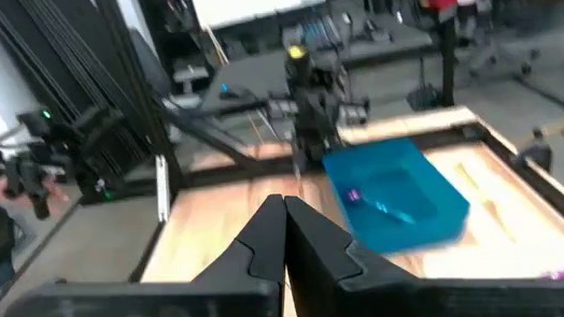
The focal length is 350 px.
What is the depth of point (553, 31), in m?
3.356
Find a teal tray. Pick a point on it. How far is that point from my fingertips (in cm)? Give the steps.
Where the fingertips would meet: pixel (287, 207), depth ≈ 10.9 cm
Teal tray: pixel (382, 169), depth ≈ 76.6 cm
Ahead = object depth - fingertip depth = 76.6 - 10.9 = 65.7 cm
Right of the fingertips ≈ 27.2 cm
Down from the fingertips ≈ 2.8 cm
Straight-line distance = sqrt(ahead^2 + right^2 + down^2) = sqrt(65.7^2 + 27.2^2 + 2.8^2) = 71.2 cm
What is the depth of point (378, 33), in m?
1.177
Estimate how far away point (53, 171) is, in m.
0.811
